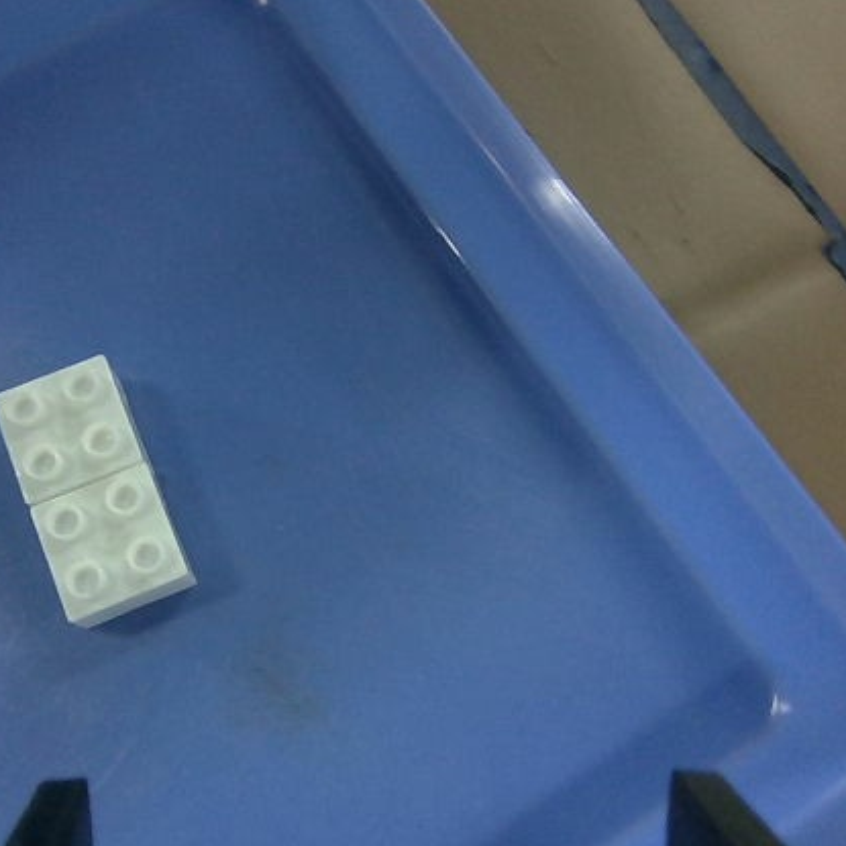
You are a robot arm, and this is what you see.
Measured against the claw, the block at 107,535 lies left.
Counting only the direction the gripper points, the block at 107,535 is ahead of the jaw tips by 83 mm.
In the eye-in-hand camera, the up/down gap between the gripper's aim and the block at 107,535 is 28 mm up.
